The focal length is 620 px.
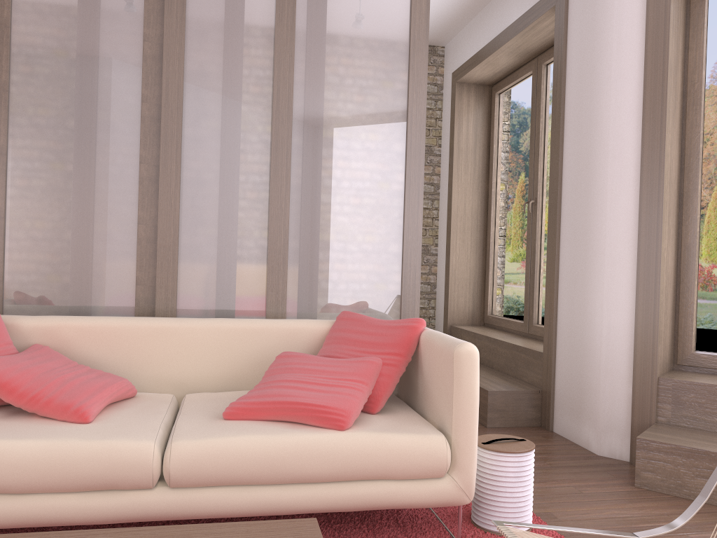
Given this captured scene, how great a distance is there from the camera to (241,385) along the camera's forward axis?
9.32 ft

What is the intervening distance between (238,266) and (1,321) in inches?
41.9

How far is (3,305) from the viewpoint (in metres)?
2.95

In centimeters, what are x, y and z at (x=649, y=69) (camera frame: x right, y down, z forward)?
(155, -107, 332)

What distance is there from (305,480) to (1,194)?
2026 mm

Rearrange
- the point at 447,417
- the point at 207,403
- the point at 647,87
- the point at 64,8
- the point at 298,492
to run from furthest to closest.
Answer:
the point at 647,87
the point at 64,8
the point at 207,403
the point at 447,417
the point at 298,492

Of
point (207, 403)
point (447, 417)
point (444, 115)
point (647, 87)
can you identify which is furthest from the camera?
point (444, 115)

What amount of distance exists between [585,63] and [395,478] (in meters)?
2.80

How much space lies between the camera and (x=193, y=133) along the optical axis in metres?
3.08

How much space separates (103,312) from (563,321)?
105 inches

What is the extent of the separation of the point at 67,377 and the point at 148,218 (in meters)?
0.98

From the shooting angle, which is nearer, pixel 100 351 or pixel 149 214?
pixel 100 351

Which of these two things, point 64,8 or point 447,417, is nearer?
point 447,417

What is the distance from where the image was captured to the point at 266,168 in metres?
3.15

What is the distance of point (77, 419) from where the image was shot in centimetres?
216

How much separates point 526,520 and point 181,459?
133 centimetres

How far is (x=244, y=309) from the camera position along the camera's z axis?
314 centimetres

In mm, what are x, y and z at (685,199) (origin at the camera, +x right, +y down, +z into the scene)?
(1862, -397, 3540)

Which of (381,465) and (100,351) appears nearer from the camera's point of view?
(381,465)

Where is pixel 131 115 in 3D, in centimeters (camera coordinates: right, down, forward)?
(-112, -76, 306)

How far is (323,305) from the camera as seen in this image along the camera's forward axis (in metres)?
3.17

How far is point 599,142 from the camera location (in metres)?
3.56

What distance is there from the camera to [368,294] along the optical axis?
322cm
